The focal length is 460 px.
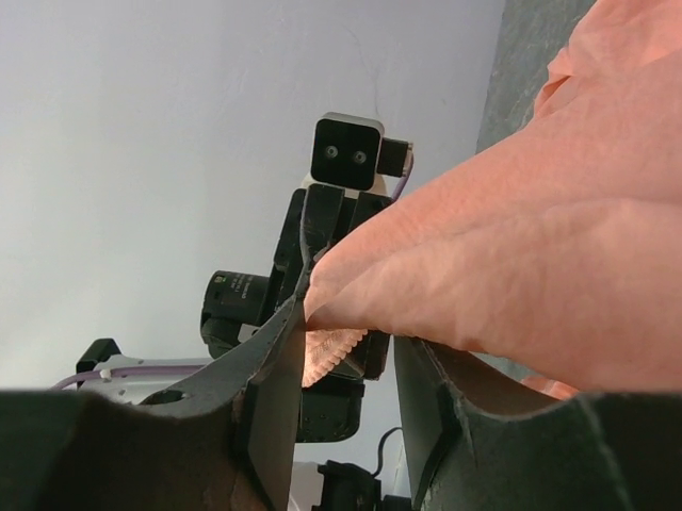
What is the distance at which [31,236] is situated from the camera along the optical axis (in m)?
0.775

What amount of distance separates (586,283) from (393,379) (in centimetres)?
75.2

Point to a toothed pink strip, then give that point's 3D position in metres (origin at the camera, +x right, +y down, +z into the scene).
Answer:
(334,355), at (-0.002, 0.035, 0.164)

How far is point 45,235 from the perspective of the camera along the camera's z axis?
773 millimetres

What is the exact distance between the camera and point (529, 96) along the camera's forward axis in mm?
441

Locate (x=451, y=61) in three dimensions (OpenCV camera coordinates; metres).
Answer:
(0.164, -0.288, 0.676)

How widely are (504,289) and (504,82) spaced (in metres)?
0.502

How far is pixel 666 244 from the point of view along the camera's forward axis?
0.086 m

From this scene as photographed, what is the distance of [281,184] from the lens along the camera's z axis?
2.403ft

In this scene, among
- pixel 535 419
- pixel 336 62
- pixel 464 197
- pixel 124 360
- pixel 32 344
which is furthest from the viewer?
pixel 32 344

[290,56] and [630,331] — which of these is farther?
[290,56]

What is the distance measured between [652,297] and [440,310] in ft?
0.137

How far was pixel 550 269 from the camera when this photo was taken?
0.313 ft

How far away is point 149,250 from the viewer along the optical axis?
2.523ft

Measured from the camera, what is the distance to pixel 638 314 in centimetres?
8.6

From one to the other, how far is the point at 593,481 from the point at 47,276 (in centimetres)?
91.4

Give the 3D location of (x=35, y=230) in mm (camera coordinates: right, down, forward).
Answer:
(-505, -42, 772)
